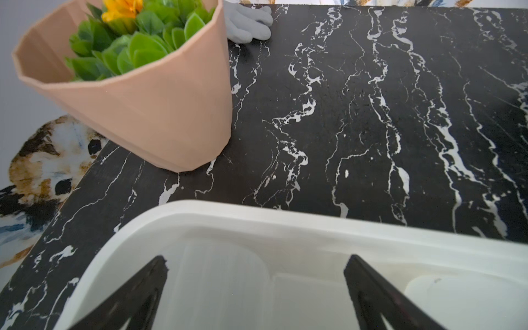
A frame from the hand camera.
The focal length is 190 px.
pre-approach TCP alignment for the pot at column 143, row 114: 7.0 cm to the left, then 6.0 cm up.
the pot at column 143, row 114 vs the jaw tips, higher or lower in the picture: Higher.
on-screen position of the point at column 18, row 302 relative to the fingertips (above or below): Below.
